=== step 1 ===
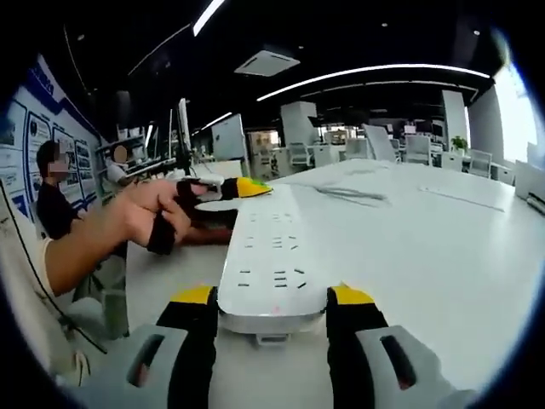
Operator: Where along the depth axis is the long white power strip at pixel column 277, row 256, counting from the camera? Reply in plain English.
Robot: The z-distance from the camera to the long white power strip at pixel column 277, row 256 is 5.1 in.
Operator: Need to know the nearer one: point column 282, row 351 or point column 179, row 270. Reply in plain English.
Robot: Of point column 282, row 351 and point column 179, row 270, the lower depth value goes to point column 282, row 351.
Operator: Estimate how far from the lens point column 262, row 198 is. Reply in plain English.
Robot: The photo places point column 262, row 198 at a depth of 10.1 in.
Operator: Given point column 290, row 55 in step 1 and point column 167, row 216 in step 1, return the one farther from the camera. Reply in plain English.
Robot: Of point column 290, row 55 in step 1 and point column 167, row 216 in step 1, the more remote from the camera is point column 290, row 55 in step 1.
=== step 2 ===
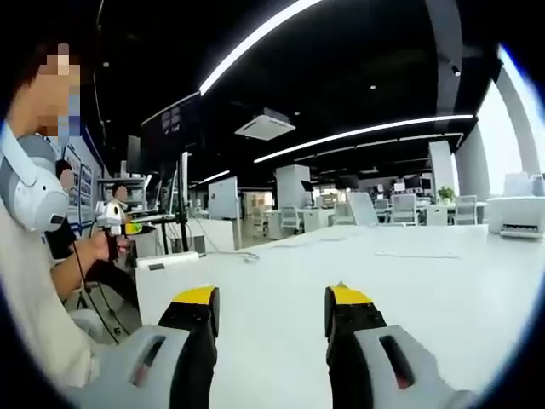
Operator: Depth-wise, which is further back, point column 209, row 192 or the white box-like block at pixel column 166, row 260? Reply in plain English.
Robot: Given point column 209, row 192 and the white box-like block at pixel column 166, row 260, the farther one from the lens is point column 209, row 192.
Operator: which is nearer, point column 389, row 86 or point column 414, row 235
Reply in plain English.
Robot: Between point column 389, row 86 and point column 414, row 235, the lens is nearest to point column 414, row 235.
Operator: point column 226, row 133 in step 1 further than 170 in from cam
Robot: no
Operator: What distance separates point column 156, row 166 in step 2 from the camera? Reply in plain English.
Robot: Looking through the camera, point column 156, row 166 in step 2 is about 46.2 in away.
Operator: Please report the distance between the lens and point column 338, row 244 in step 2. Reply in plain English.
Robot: Seen from the camera, point column 338, row 244 in step 2 lies at a depth of 25.8 in.
